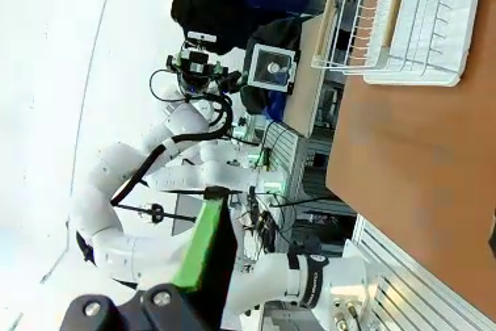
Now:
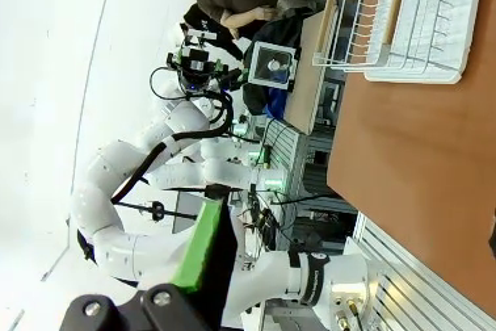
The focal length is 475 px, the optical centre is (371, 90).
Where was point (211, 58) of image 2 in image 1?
[211, 60]
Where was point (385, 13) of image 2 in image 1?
[384, 16]
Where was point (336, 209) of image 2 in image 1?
[335, 212]
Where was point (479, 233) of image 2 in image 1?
[479, 233]
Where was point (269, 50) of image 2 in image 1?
[269, 53]
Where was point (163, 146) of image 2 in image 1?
[162, 148]
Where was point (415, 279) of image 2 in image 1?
[414, 281]
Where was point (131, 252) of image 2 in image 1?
[131, 254]
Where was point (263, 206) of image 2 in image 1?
[262, 209]
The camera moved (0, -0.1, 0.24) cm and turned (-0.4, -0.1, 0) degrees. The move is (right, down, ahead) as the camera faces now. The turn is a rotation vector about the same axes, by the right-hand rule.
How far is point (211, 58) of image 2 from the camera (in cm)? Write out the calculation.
In image 1: (211, 60)
Lens distortion: too large to triangulate
Depth: about 116.4 cm
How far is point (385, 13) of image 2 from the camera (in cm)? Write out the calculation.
In image 1: (384, 16)
Lens distortion: small
With the camera's turn undone = (384, 16) rotated by (0.4, 0.1, 0) degrees = (385, 13)
Shift in x = 385 - 385 = 0 px, too small to triangulate
Depth: about 105.2 cm
